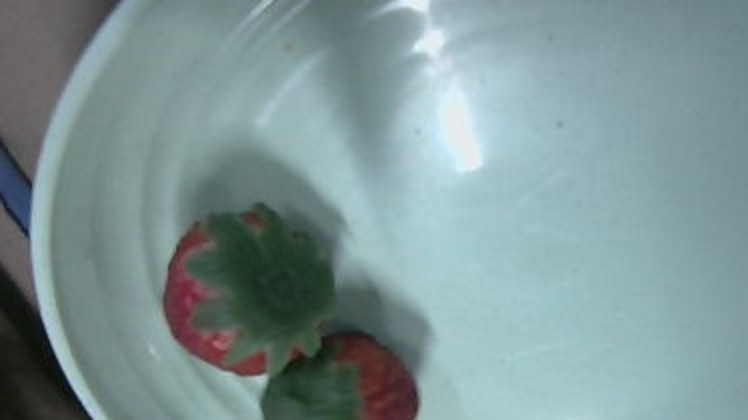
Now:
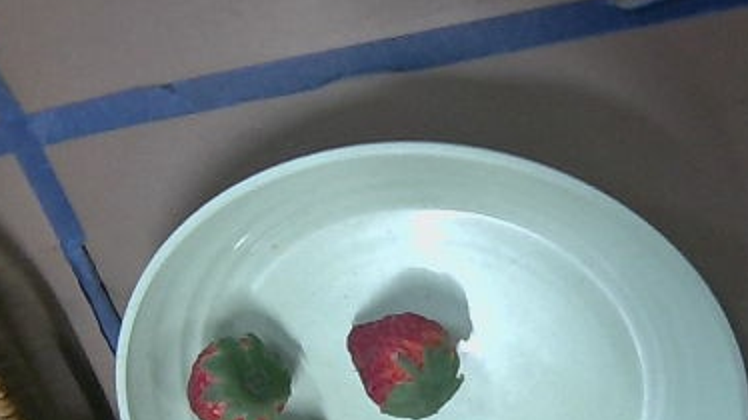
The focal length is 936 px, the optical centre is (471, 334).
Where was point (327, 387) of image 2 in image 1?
[390, 270]
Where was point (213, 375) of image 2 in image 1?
[206, 284]
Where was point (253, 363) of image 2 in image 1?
[271, 257]
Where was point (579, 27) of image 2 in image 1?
out of view
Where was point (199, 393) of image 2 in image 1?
[184, 313]
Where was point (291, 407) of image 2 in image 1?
[336, 310]
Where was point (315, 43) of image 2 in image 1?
out of view
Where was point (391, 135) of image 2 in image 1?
out of view
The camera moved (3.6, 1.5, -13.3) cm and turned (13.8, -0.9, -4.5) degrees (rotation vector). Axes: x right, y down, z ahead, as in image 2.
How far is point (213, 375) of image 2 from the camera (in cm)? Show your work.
Match in image 1: (206, 284)
Lens distortion: small
Corrected for the turn = (206, 284) rotated by (-13.8, 0.9, 4.5) degrees = (214, 491)
Shift in y = 491 - 375 = 116 px
Pixels from centre = 491 - 334 = 157 px
Depth = (focal length * move down - pixels from centre * move ahead) / shift = (936 * 1.5 - 157 * (-13.3)) / 116 = (1404 - (-2088.1)) / 116 = 3492.1 / 116 = 30.1 cm
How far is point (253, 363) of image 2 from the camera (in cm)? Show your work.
Match in image 1: (271, 257)
Lens distortion: small
Corrected for the turn = (271, 257) rotated by (-13.8, 0.9, 4.5) degrees = (283, 468)
Shift in y = 468 - 363 = 105 px
Pixels from centre = 468 - 334 = 134 px
Depth = (focal length * move down - pixels from centre * move ahead) / shift = (936 * 1.5 - 134 * (-13.3)) / 105 = (1404 - (-1782.2)) / 105 = 3186.2 / 105 = 30.3 cm
